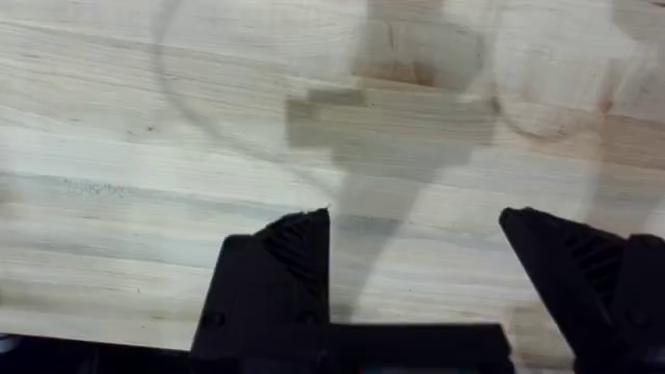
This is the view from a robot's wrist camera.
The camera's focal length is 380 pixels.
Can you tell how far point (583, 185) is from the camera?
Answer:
The camera is 0.376 m from point (583, 185).
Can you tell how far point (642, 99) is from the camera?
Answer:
The camera is 0.340 m from point (642, 99).
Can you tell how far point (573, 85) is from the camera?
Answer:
The camera is 0.335 m from point (573, 85).
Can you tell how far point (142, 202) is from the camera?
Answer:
The camera is 0.386 m from point (142, 202).
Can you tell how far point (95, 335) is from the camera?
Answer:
The camera is 0.463 m from point (95, 335).
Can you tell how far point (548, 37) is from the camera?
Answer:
The camera is 0.319 m from point (548, 37).
